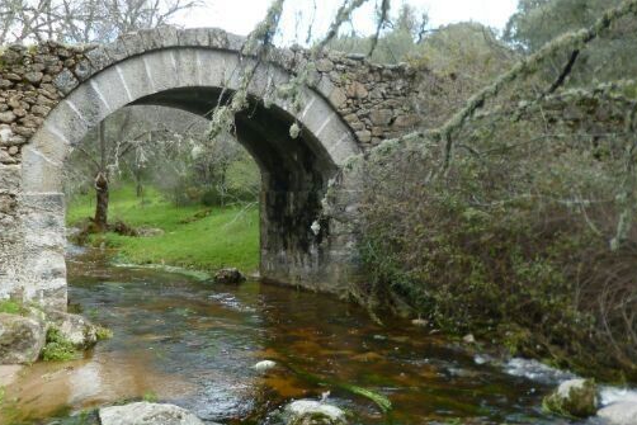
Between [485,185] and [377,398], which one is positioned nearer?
[377,398]

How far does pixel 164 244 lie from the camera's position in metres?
16.8

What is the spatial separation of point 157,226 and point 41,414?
16868mm

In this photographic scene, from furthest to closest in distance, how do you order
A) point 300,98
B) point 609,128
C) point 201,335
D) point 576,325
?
point 609,128 → point 201,335 → point 576,325 → point 300,98

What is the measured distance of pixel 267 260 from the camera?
11989 millimetres

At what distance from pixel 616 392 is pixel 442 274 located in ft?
7.89

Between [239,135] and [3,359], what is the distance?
6495mm

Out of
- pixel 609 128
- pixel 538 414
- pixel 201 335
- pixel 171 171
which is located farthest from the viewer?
pixel 171 171

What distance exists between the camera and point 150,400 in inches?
193

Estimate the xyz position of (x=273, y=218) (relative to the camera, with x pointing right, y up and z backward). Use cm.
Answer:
(-79, -11, -1172)

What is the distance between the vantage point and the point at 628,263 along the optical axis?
19.7 ft

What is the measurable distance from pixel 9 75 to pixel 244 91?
5.17 metres

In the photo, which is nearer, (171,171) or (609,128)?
(609,128)

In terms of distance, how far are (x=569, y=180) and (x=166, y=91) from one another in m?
4.70

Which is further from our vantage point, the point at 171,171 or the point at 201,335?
the point at 171,171

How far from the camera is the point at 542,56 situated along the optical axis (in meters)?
2.97

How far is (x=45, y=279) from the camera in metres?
7.16

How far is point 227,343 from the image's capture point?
22.9ft

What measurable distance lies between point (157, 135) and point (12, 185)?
11.5 m

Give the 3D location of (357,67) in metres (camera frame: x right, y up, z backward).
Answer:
(0.52, 1.98, -9.36)

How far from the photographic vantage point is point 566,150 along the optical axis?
7.35m

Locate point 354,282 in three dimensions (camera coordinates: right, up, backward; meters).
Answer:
(0.48, -0.95, -9.45)

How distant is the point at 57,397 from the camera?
4.99 m
